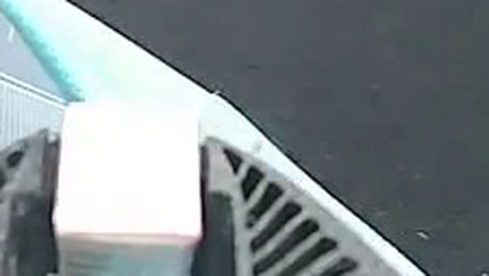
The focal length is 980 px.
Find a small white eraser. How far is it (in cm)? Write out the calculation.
Location: (127, 203)
Endpoints: (57, 243), (196, 243)
Apparent size = 196 - 57 = 139 px
Actual size ≈ 1.7 cm
Distance = focal length * actual size / apparent size = 980 * 1.7 / 139 = 12.0 cm
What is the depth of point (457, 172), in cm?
36.0
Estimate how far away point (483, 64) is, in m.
0.41
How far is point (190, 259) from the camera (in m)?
0.12
